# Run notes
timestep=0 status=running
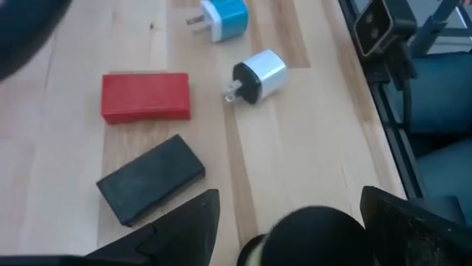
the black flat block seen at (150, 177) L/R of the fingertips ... Left
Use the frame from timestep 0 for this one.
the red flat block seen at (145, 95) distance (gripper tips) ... 15.0 cm
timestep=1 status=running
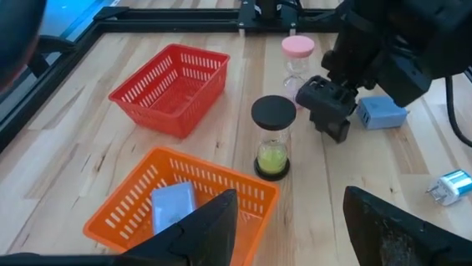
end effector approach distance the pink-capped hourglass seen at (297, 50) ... 28.3 cm
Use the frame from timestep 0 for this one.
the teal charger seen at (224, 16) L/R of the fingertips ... Left
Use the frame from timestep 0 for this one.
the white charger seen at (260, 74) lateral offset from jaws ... Left by 1.7 cm
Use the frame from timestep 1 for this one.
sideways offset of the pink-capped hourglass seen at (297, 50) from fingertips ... Right by 2.6 cm
